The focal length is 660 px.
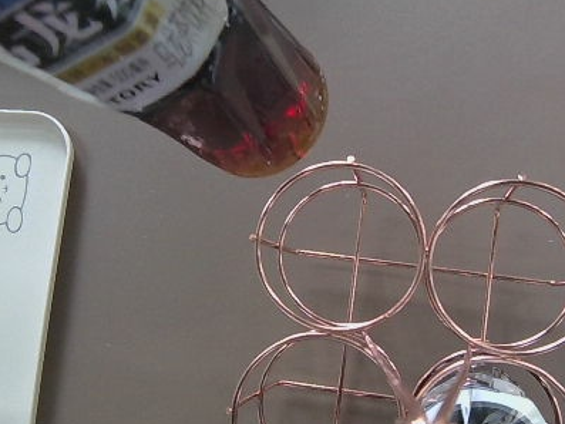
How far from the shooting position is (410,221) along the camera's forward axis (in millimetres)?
456

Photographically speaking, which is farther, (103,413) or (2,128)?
(2,128)

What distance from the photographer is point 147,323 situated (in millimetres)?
470

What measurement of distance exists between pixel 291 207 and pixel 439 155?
0.364 ft

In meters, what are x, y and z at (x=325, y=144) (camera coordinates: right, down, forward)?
(0.031, -0.049, 0.478)

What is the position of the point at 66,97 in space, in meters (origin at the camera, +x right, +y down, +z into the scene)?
(-0.162, -0.086, 0.520)

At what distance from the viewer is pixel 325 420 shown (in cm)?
43.5

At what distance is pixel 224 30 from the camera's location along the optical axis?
0.19 metres

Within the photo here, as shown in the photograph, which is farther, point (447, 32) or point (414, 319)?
point (447, 32)

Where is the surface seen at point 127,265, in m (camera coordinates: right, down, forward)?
(-0.110, 0.038, 0.482)

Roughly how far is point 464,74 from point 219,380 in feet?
0.91

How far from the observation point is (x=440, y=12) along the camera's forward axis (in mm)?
486

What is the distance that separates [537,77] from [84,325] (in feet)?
1.20

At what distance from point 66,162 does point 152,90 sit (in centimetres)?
32.7

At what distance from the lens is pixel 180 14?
0.18 metres

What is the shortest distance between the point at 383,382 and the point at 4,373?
0.866 ft

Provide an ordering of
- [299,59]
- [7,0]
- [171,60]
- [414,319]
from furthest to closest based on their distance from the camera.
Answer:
[414,319] > [299,59] > [171,60] > [7,0]

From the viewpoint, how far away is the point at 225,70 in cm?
20.1

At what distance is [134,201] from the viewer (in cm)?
49.2

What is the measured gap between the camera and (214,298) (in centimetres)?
46.6

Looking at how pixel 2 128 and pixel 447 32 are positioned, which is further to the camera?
pixel 2 128

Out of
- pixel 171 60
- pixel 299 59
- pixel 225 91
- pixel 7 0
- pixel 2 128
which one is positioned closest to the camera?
pixel 7 0

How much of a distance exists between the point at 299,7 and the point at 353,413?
298 mm
